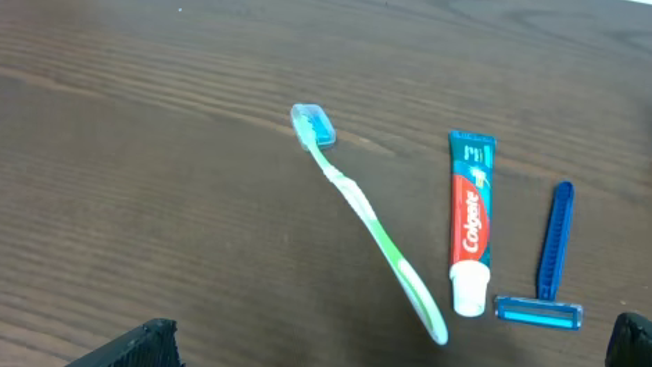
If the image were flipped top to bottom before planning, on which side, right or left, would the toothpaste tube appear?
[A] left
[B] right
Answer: B
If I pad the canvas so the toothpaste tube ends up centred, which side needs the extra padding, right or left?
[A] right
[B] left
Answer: A
